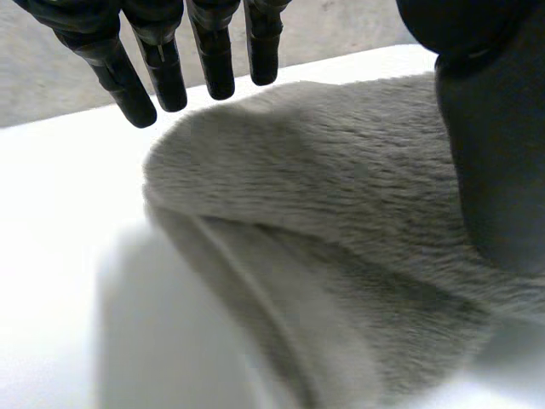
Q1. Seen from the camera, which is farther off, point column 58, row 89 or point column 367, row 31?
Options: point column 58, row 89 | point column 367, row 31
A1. point column 367, row 31

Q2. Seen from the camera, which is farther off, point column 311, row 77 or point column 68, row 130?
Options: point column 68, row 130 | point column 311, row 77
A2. point column 311, row 77

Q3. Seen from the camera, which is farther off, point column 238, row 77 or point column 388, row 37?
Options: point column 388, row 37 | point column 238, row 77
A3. point column 388, row 37

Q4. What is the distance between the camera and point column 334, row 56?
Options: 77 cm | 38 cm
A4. 77 cm

